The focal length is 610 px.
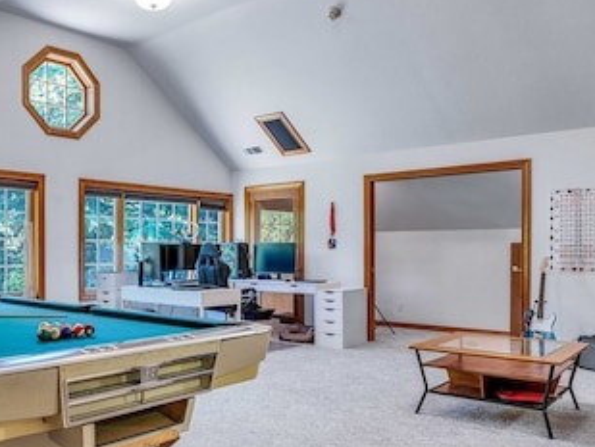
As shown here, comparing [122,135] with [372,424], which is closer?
[372,424]

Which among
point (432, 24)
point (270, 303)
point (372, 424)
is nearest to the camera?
point (372, 424)

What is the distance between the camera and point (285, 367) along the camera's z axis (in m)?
5.46

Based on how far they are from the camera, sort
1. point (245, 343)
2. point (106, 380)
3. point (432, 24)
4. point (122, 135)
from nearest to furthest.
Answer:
point (106, 380) < point (245, 343) < point (432, 24) < point (122, 135)

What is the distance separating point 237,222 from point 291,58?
2.62 metres

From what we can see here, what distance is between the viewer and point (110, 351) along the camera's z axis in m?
1.87

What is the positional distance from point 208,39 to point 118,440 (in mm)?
5120

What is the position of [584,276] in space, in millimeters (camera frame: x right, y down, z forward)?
(2584, 494, 6034)

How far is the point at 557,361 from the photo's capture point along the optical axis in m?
3.60

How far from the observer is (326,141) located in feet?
23.8

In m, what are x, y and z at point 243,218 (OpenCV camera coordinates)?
(-0.75, -0.06, 8.17)

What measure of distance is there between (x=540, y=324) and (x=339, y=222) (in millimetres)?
2546

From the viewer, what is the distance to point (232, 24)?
6.12m

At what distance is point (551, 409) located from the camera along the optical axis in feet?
14.0

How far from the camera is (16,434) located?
1724 mm

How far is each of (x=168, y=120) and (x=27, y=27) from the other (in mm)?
1964

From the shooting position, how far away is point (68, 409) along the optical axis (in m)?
1.74

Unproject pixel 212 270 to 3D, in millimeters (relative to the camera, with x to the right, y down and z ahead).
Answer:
(-880, 484, 6172)

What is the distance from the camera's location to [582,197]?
6045 mm

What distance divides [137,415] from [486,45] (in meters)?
4.53

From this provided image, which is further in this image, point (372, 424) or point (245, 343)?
point (372, 424)

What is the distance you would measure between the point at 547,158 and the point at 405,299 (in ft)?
9.68

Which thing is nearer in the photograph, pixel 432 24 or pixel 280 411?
pixel 280 411
